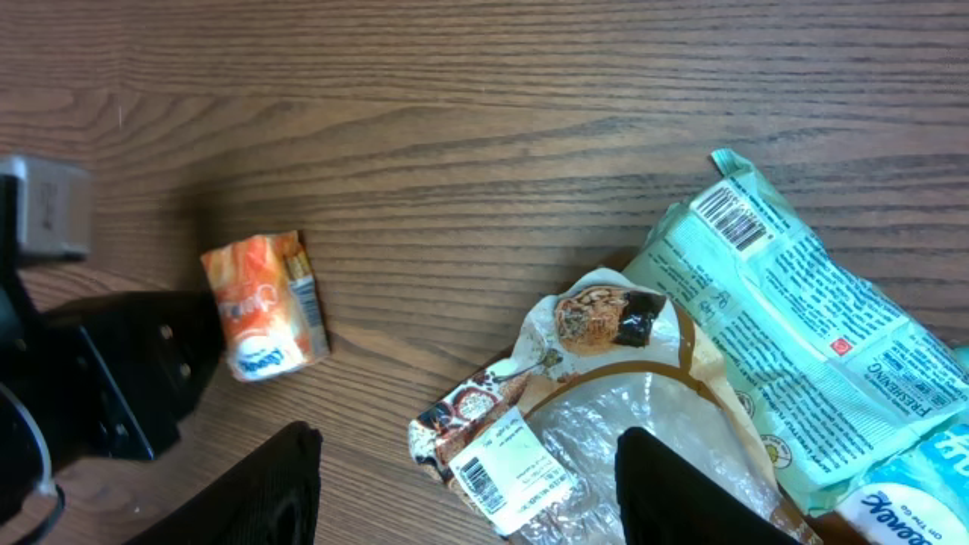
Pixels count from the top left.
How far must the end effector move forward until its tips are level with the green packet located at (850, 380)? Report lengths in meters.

0.064

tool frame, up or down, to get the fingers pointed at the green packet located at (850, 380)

down

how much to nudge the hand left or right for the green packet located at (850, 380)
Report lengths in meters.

right: 0.125

